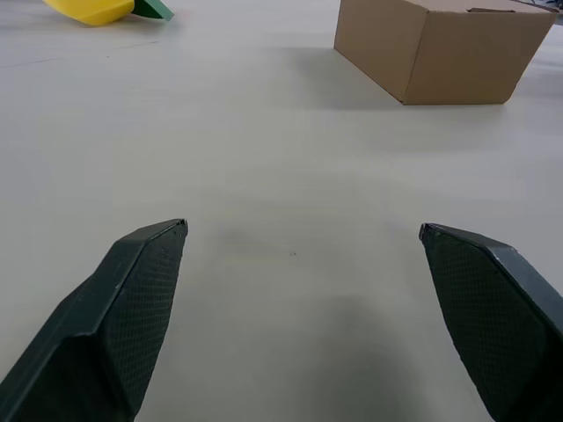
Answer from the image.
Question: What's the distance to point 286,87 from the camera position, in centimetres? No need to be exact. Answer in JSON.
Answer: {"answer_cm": 23}

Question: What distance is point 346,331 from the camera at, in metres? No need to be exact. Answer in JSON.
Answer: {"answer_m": 0.10}

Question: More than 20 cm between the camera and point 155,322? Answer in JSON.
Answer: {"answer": false}

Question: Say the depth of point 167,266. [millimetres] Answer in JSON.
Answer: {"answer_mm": 83}

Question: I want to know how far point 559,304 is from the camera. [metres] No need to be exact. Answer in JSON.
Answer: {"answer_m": 0.06}

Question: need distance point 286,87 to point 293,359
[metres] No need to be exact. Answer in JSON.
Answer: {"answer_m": 0.19}

